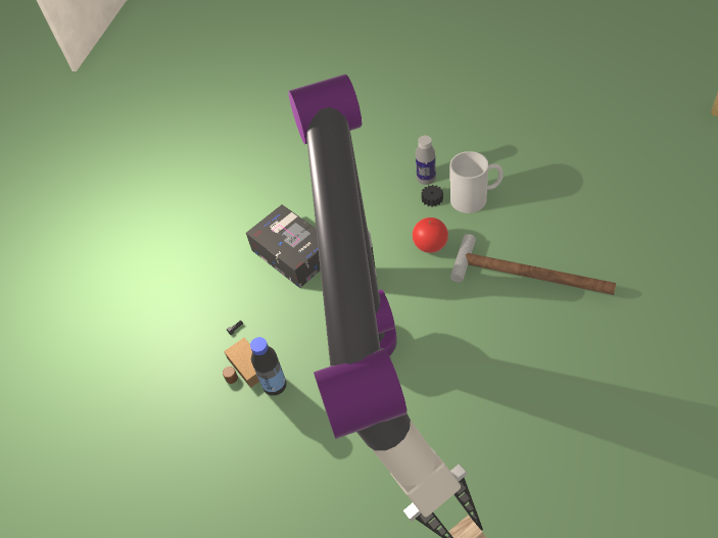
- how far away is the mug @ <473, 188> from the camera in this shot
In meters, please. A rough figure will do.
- 1.6 m
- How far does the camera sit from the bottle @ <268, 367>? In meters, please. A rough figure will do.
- 1.3 m
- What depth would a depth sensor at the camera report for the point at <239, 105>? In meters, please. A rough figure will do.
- 1.9 m
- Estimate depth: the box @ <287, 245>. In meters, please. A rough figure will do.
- 1.5 m
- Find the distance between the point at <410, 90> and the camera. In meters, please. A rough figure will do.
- 1.9 m
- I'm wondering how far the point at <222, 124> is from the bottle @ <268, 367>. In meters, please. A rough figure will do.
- 0.8 m
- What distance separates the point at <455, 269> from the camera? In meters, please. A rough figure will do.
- 1.5 m
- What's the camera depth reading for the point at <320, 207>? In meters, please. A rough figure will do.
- 0.9 m
